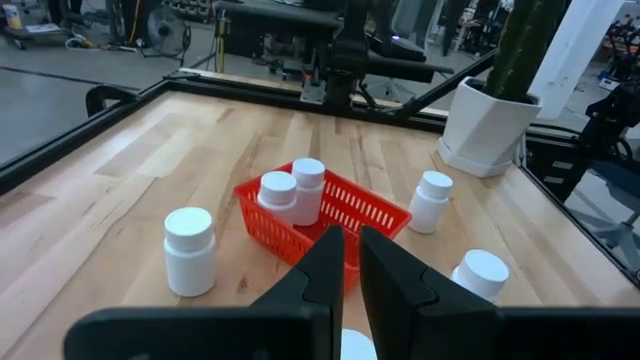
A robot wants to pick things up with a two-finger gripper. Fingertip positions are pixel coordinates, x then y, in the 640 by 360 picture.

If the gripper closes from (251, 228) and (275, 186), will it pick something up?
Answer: Yes

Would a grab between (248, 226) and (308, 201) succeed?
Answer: Yes

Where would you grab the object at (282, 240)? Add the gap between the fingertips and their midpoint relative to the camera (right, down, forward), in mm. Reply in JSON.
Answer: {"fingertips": [[222, 201], [302, 220]], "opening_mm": 83, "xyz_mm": [-61, 28, 325]}

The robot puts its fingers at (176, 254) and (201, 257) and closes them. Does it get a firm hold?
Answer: No

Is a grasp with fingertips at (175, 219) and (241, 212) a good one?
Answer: No

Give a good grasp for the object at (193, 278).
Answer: [[150, 255], [227, 244]]

